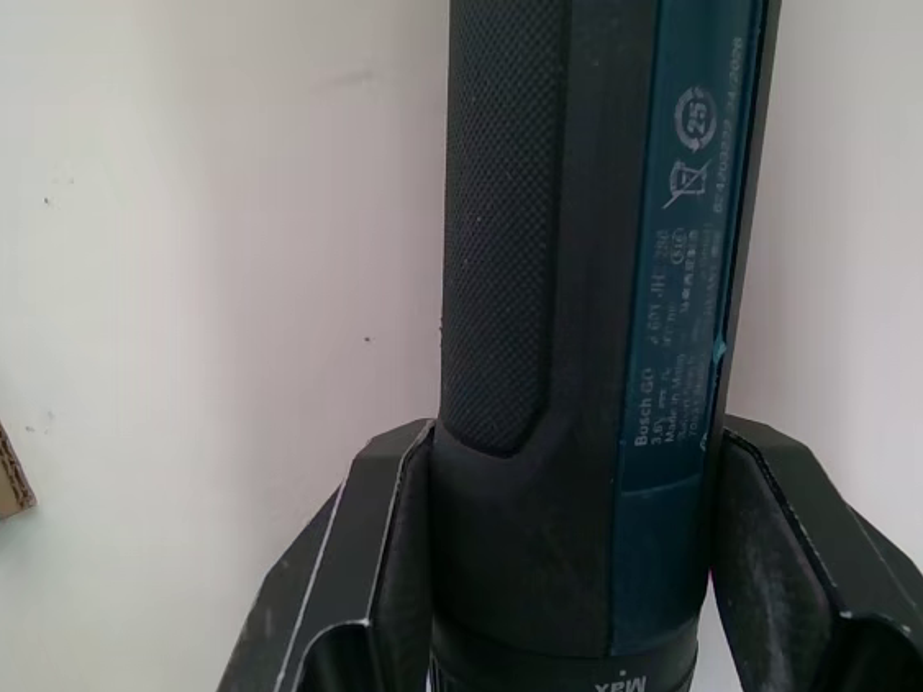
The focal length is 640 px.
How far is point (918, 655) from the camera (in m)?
0.055
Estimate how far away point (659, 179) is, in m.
0.062
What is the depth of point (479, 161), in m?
0.069
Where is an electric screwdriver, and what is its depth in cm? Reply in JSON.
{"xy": [605, 118], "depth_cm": 6.1}
